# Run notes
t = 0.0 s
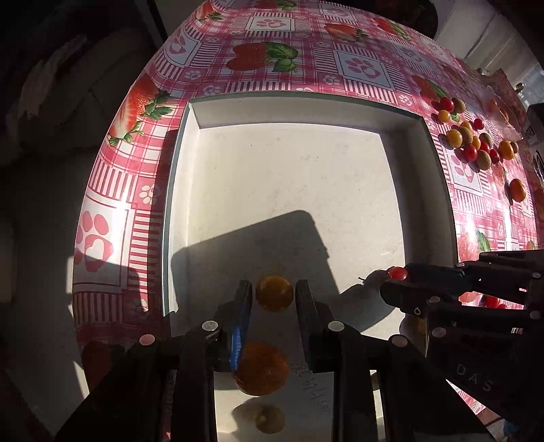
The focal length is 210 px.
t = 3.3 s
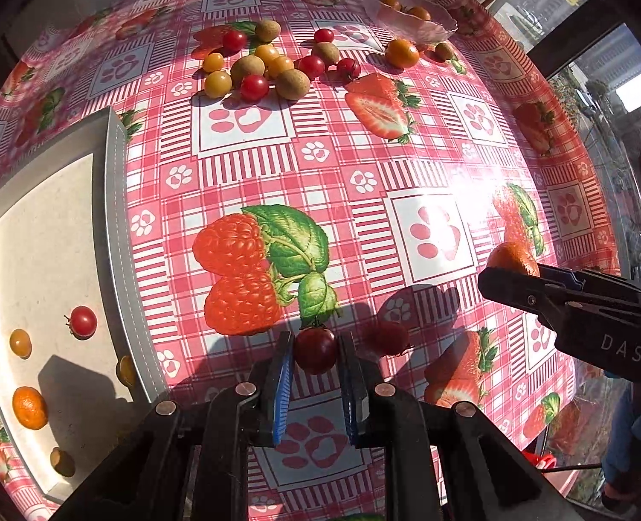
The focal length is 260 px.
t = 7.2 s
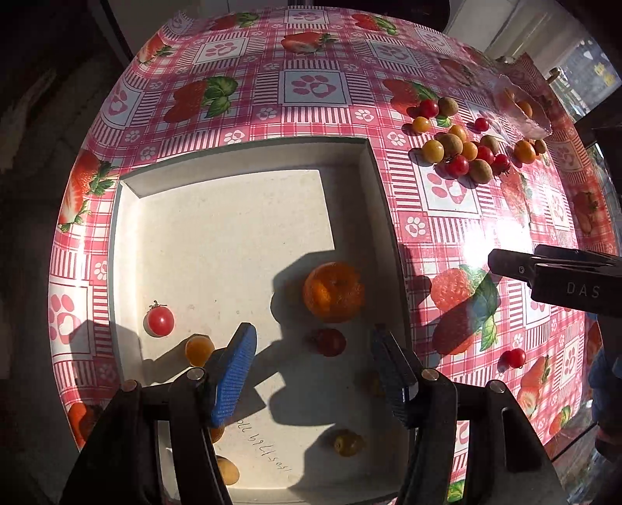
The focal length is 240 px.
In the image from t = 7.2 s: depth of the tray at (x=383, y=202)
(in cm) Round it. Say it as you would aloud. Sixteen centimetres
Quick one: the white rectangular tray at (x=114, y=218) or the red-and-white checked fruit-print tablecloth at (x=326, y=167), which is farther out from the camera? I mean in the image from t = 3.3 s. The red-and-white checked fruit-print tablecloth
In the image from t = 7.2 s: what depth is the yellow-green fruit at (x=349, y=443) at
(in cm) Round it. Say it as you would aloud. Fourteen centimetres
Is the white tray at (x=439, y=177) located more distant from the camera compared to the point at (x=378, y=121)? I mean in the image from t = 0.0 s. No
